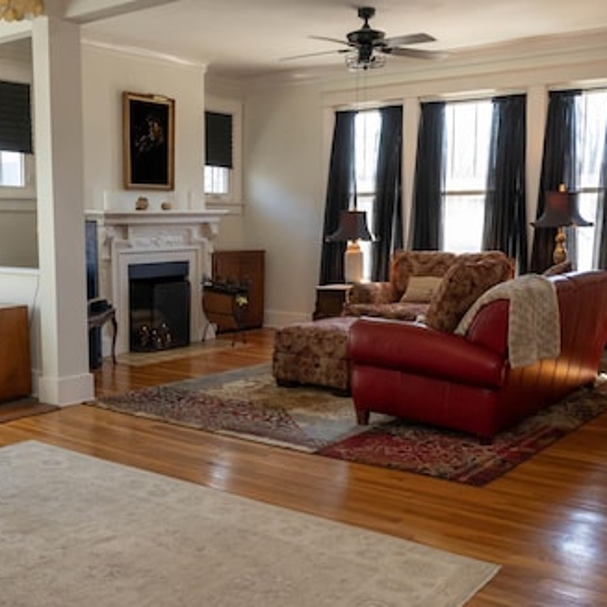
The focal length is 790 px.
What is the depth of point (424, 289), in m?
6.84
